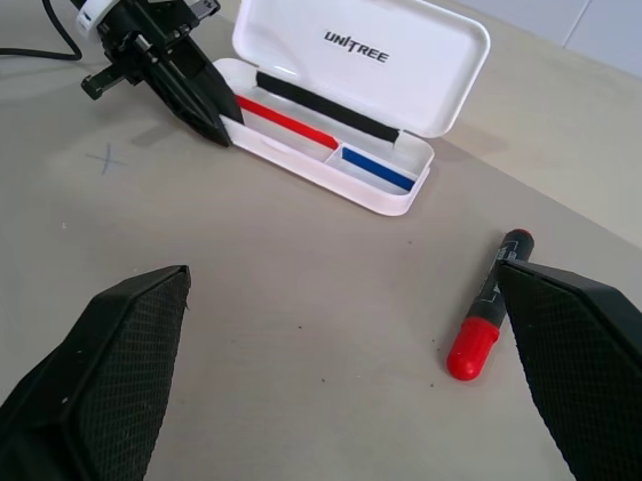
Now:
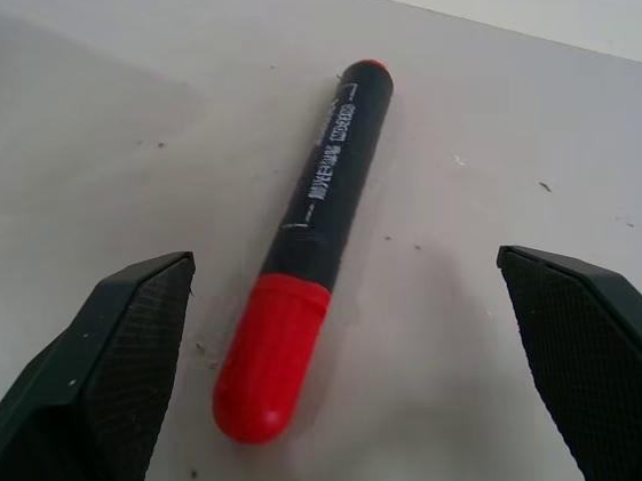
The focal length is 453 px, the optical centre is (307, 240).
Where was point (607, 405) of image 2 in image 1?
on the gripper
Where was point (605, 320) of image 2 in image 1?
on the gripper
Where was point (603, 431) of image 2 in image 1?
on the gripper
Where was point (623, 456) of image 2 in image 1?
on the gripper
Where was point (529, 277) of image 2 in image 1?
on the gripper
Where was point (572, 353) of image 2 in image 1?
on the gripper
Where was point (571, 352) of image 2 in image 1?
on the gripper
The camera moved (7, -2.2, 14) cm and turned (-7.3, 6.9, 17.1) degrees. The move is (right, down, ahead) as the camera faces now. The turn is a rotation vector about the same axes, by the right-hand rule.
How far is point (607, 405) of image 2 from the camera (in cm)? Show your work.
In image 1: it moves with the camera, so can't triangulate
Estimated depth ≈ 6.6 cm
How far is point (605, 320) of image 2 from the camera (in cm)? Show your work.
In image 1: it moves with the camera, so can't triangulate
Estimated depth ≈ 6.6 cm
